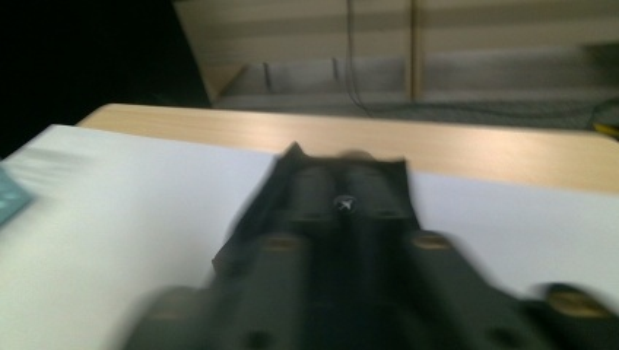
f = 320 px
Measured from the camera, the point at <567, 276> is 21 centimeters away.
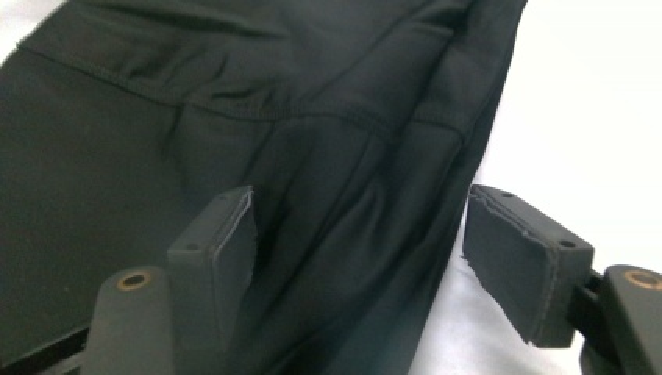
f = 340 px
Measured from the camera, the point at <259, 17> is 16 centimeters away.
